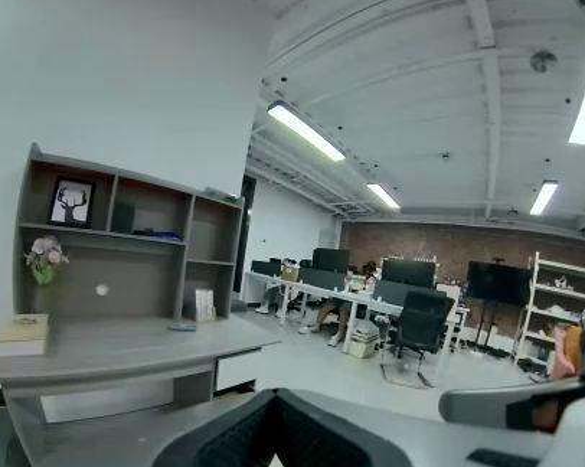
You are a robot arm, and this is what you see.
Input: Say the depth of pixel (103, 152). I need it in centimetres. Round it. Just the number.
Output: 69
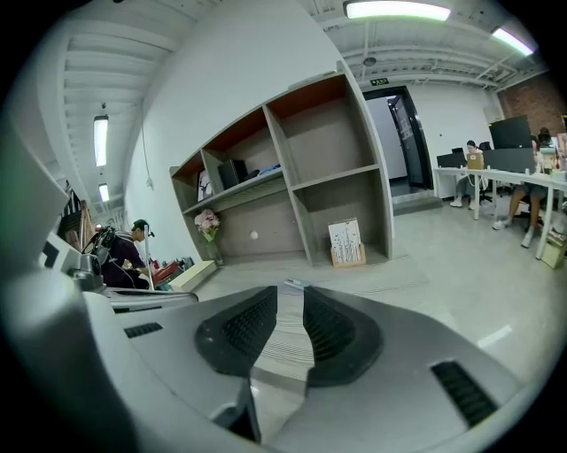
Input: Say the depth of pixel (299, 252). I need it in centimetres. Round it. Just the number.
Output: 58
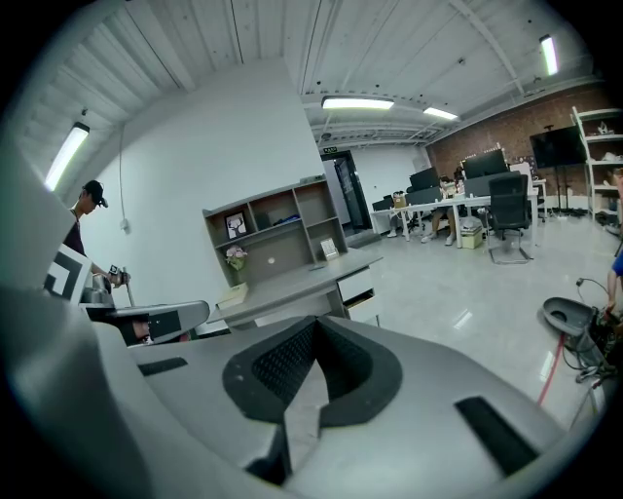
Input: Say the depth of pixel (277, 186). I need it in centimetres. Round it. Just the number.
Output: 103
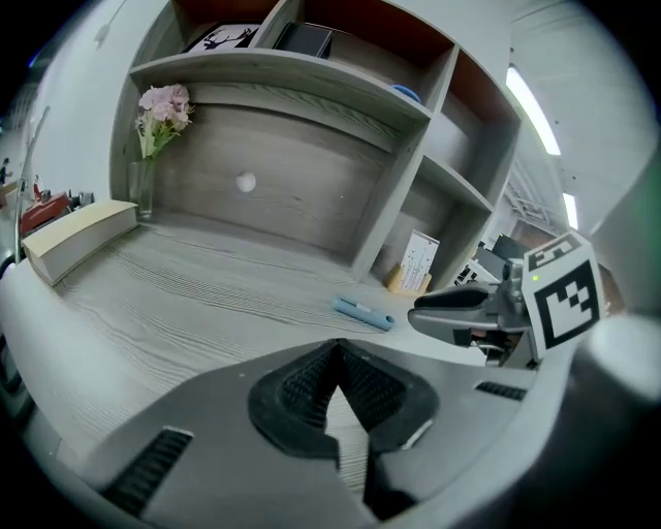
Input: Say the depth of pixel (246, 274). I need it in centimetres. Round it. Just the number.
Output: 22
